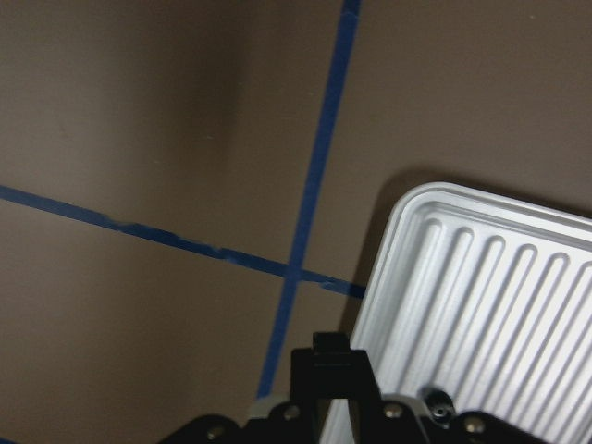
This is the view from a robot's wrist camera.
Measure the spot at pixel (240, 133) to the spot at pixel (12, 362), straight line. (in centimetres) 27.2
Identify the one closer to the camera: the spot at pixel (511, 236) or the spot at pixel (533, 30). spot at pixel (533, 30)
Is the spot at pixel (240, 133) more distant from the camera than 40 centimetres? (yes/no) No.
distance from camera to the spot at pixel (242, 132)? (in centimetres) 26.8
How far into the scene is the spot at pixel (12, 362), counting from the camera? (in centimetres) 34.9
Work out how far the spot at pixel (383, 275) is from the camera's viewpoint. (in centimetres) 28.2
